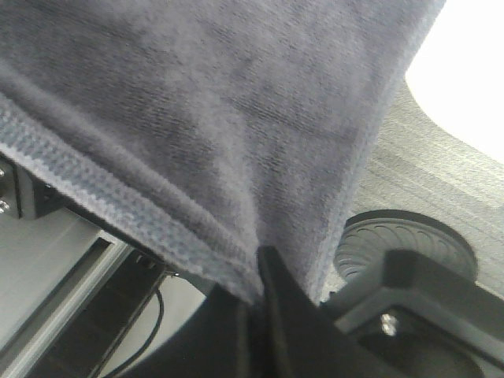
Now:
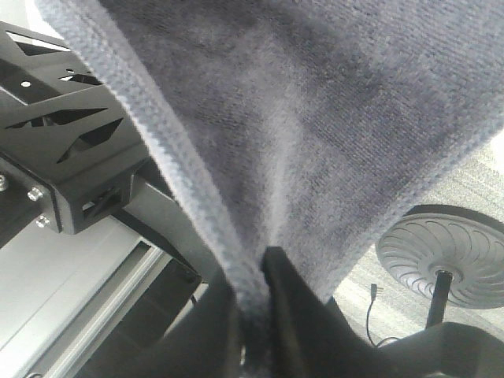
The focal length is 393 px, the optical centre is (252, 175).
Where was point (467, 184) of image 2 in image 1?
[408, 188]
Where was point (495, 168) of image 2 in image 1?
[431, 172]
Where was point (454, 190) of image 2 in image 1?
[397, 194]
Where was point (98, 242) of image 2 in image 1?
[58, 235]
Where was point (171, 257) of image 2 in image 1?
[133, 249]
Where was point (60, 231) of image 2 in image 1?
[19, 216]
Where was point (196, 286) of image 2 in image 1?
[159, 273]
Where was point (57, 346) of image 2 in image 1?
[17, 339]
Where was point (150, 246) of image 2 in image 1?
[109, 243]
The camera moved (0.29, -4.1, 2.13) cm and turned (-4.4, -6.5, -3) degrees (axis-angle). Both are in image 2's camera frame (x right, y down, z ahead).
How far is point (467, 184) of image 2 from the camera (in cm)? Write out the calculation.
In image 1: (408, 188)
Lens distortion: small
With the camera's turn undone = (408, 188) rotated by (4.4, 6.5, 3) degrees = (462, 167)
Shift in y = 167 − 184 = -17 px
Pixels from centre = 167 − 175 = -8 px
Depth = (focal length × move down − pixels from centre × move ahead) ÷ shift = (393 × (-4.1) − (-8) × 2.13) ÷ (-17) = (-1611.3 − (-17.04)) ÷ (-17) = -1594.26 ÷ (-17) = 93.8 cm
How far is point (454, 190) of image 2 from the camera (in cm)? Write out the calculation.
In image 1: (397, 194)
Lens distortion: small
With the camera's turn undone = (397, 194) rotated by (4.4, 6.5, 3) degrees = (449, 173)
Shift in y = 173 − 190 = -17 px
Pixels from centre = 173 − 175 = -2 px
Depth = (focal length × move down − pixels from centre × move ahead) ÷ shift = (393 × (-4.1) − (-2) × 2.13) ÷ (-17) = (-1611.3 − (-4.26)) ÷ (-17) = -1607.04 ÷ (-17) = 94.5 cm
